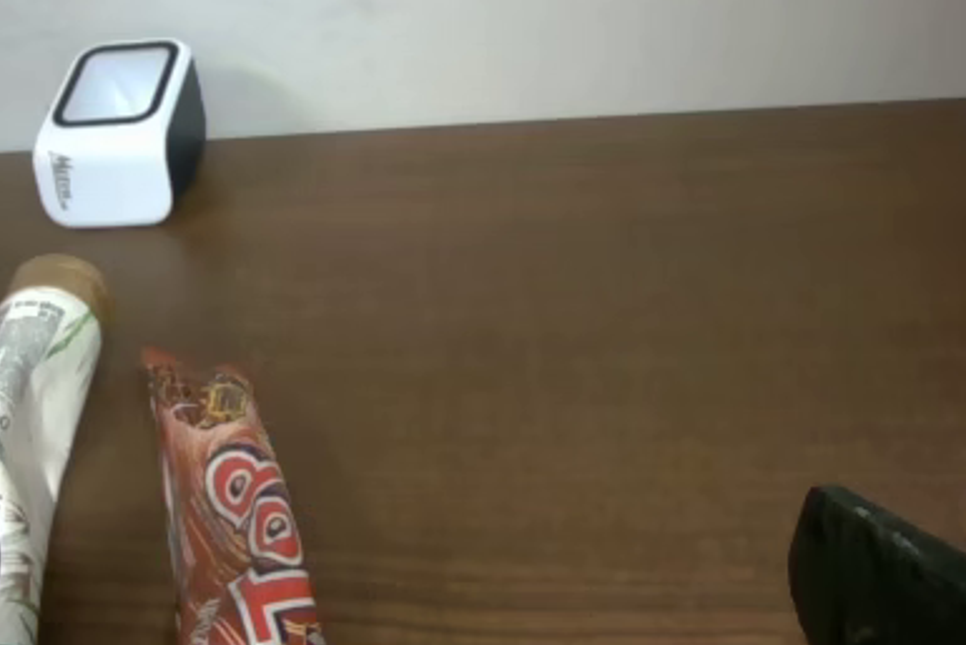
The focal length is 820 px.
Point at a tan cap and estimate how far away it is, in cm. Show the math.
Pixel: (53, 269)
Endpoints: (19, 266), (109, 296)
Size in the image = √((109 − 19)² + (296 − 266)²) = 95 px
Actual size ≈ 4.7 cm
Depth = focal length × actual size / size in the image = 820 × 4.7 / 95 = 40.6 cm
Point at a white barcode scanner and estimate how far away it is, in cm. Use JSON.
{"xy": [121, 141], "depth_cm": 51.2}
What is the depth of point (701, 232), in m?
0.46
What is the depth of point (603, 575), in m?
0.27
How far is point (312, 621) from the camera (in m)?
0.25
